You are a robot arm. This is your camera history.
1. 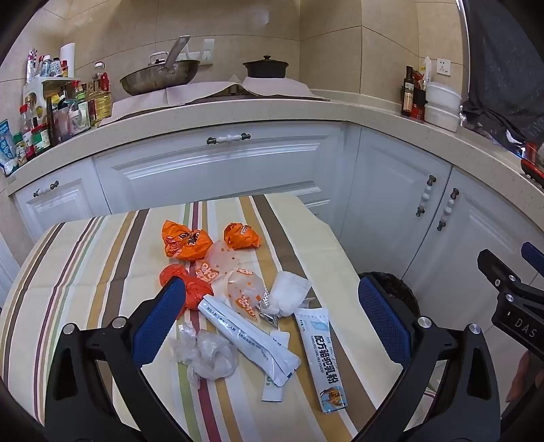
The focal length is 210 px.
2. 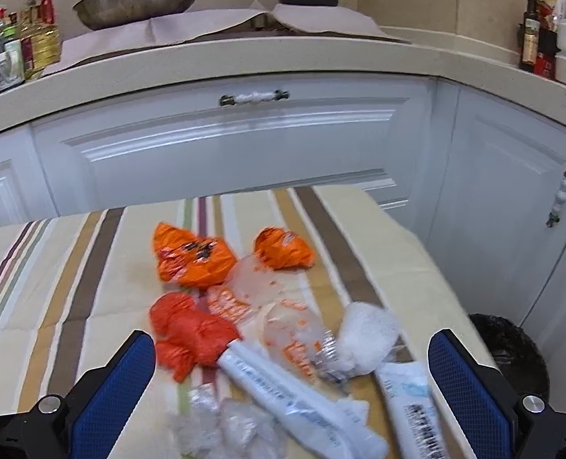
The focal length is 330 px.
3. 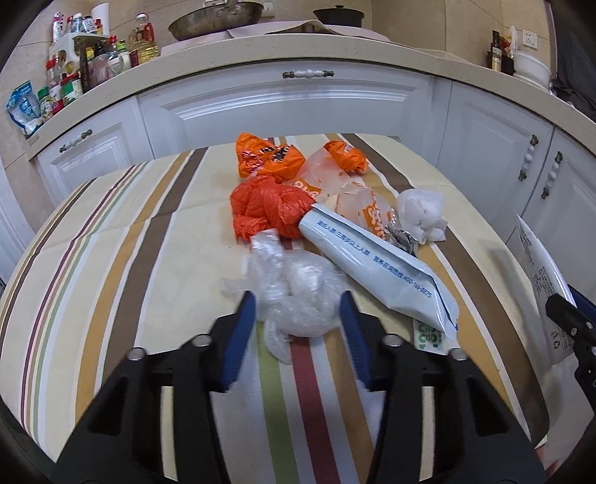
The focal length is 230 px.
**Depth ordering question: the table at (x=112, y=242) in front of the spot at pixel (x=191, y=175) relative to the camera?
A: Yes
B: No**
A

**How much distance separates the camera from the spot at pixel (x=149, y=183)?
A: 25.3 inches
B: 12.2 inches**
B

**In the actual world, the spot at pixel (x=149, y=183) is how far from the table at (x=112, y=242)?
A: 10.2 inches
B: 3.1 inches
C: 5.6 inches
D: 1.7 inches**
C

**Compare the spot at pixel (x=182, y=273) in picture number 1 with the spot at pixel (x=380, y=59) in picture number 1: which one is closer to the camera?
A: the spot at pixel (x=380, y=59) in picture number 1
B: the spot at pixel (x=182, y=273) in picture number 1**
B

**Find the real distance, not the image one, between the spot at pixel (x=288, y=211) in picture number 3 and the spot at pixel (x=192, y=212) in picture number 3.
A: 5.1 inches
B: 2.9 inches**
A

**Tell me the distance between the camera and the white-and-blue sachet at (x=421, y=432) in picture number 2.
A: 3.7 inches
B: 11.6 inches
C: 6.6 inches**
C

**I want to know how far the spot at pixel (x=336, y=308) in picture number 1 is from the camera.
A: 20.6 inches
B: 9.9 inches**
B

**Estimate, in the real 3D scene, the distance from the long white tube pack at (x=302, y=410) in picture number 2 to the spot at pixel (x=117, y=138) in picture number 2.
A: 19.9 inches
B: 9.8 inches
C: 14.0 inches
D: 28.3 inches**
A

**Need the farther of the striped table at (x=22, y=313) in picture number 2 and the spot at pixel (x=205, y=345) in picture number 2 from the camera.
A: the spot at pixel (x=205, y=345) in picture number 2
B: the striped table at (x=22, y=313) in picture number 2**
B

